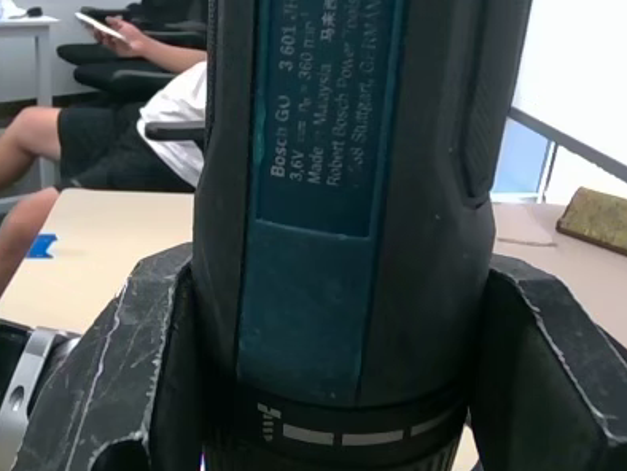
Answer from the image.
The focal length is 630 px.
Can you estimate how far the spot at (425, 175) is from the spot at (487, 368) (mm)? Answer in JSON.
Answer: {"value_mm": 32}
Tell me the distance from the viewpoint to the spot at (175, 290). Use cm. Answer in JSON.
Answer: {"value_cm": 7.6}
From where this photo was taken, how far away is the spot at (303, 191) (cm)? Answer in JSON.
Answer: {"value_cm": 6.5}
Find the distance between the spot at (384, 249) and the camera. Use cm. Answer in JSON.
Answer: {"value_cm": 6.6}
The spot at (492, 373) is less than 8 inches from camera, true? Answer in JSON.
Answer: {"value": true}
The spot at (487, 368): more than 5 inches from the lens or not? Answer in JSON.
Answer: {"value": false}
